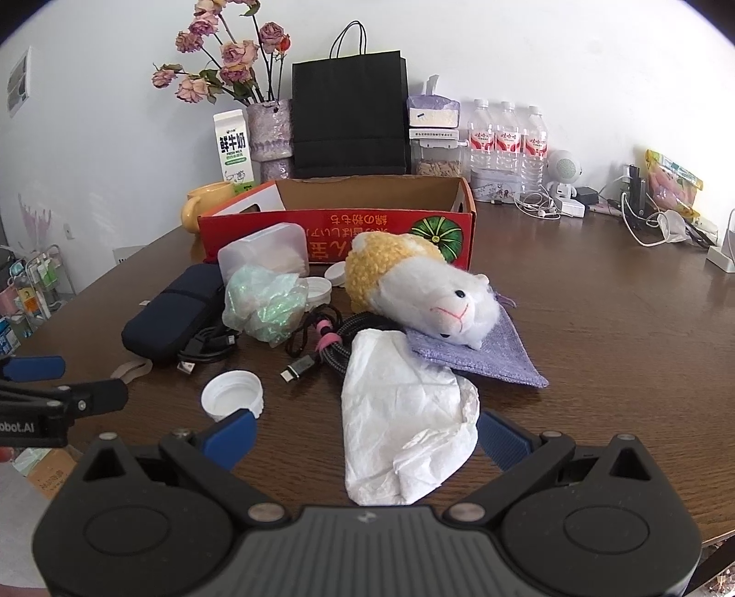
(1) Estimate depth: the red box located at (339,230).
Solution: The depth is 343 millimeters.
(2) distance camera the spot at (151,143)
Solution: It's 828 millimeters away.
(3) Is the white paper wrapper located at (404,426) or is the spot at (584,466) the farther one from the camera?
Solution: The more distant is the white paper wrapper located at (404,426).
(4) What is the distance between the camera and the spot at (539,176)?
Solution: Looks like 648 millimeters.
